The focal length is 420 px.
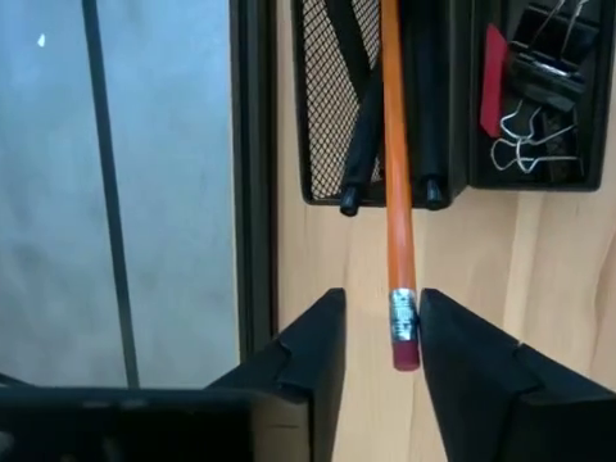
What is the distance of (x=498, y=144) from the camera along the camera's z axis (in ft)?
0.616

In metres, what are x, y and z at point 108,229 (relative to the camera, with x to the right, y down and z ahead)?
(-0.778, -0.008, 1.704)

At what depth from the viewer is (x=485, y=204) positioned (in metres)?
0.213

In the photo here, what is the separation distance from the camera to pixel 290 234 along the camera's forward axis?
0.274 metres

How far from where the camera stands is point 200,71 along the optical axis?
1333 millimetres

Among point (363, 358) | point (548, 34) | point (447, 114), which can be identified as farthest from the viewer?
point (363, 358)

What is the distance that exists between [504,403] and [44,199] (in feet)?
7.013

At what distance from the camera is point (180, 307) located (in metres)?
1.605

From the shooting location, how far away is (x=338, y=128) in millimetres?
151

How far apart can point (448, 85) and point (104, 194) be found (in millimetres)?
1752

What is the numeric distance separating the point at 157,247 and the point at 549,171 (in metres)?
1.562

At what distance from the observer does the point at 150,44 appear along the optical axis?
1.402 m

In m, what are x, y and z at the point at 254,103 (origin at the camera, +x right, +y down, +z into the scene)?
(-0.031, -0.075, 0.248)

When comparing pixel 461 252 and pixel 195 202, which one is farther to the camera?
pixel 195 202

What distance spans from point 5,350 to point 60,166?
1.214 metres

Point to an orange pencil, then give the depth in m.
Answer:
(395, 153), 0.116 m

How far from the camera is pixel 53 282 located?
197.6 cm

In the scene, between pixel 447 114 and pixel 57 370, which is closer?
pixel 447 114
